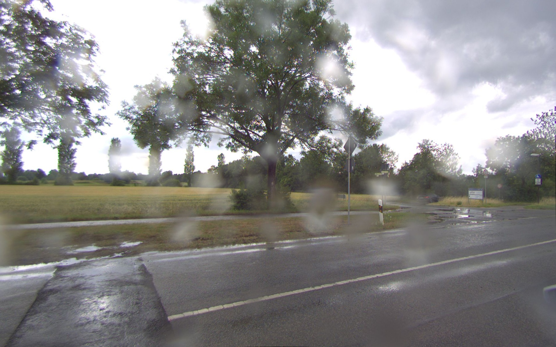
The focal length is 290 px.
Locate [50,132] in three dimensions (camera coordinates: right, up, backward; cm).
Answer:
(-1097, 199, -1363)

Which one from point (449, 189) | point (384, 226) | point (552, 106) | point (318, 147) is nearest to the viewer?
point (384, 226)

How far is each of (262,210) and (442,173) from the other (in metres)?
48.1

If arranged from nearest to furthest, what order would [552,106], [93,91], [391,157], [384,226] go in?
[384,226] < [93,91] < [552,106] < [391,157]

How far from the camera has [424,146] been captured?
52004mm

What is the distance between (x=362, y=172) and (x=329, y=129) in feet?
154

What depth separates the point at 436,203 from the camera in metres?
31.4

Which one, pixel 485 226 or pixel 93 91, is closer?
pixel 485 226

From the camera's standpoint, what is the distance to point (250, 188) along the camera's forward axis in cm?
1730

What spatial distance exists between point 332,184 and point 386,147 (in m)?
18.9

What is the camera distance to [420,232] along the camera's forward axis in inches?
335

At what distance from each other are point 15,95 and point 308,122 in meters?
14.7

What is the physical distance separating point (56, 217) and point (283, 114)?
1424 centimetres

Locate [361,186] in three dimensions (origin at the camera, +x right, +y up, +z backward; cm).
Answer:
(1871, -237, -6565)

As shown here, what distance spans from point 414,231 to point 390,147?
57.2 m

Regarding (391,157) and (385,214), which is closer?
(385,214)

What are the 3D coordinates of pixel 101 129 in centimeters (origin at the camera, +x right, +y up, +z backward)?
(-1063, 263, -1696)

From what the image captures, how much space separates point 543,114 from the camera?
36.9m

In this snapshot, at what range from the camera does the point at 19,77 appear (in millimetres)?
10148

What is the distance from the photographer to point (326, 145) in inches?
863

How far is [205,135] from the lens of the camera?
21796 mm

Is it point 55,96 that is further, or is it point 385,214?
point 55,96

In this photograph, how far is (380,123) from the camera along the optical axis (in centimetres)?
1891
